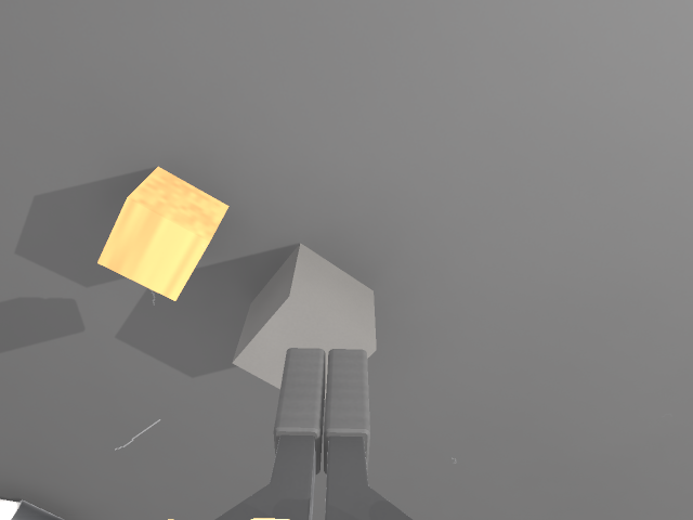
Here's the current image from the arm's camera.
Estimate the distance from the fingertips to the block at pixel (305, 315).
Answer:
30 millimeters.
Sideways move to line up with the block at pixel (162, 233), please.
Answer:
Left 46 millimeters.
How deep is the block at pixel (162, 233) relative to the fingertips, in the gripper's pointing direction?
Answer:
36 millimeters.
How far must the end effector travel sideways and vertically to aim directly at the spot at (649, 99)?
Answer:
Right 88 millimeters / up 46 millimeters.
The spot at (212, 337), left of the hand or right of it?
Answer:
Left.
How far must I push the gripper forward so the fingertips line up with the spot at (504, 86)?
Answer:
59 millimeters.
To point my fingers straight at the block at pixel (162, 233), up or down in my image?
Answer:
Up.
